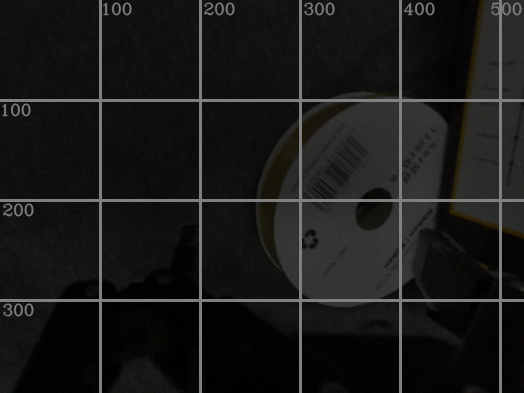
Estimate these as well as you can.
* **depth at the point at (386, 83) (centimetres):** 18.8
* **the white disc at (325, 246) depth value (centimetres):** 18.0
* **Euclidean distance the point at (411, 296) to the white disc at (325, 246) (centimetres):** 8.7
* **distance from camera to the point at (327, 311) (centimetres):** 21.7
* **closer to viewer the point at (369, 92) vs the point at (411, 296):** point at (369, 92)
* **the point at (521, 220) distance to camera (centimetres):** 16.4
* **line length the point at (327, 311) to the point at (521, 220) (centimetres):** 10.0
